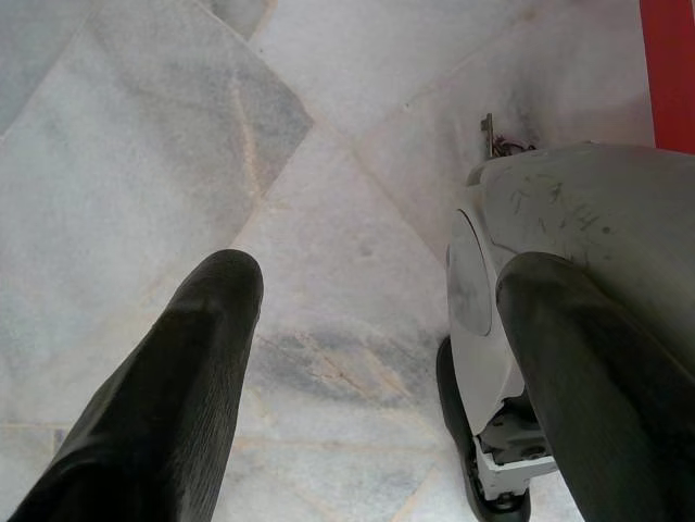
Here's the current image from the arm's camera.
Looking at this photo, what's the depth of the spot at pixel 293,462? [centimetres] 51.7 cm
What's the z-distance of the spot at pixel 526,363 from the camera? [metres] 0.088 m
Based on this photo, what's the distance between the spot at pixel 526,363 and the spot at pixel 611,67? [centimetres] 51.7 cm
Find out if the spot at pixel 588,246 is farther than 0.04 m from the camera yes
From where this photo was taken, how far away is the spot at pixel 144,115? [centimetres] 53.4 cm
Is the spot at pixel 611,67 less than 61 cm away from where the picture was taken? yes
